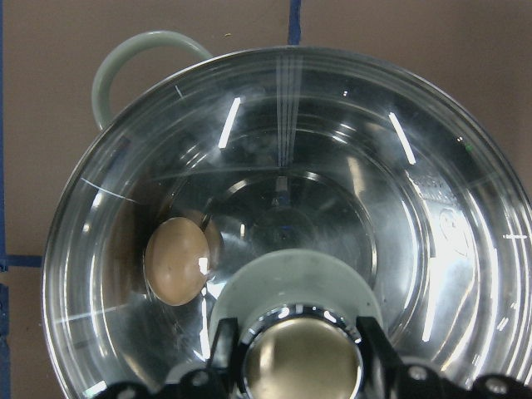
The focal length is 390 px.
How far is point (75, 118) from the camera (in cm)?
31.8
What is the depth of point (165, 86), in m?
0.188
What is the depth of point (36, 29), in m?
0.313
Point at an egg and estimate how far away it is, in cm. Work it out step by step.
Location: (176, 257)
Edges: (177, 218), (177, 305)
Span in pixels = 305 - 218 = 87 px
Physical span: about 5.8 cm
Depth = focal length * physical span / span in pixels = 390 * 5.8 / 87 = 26.0 cm
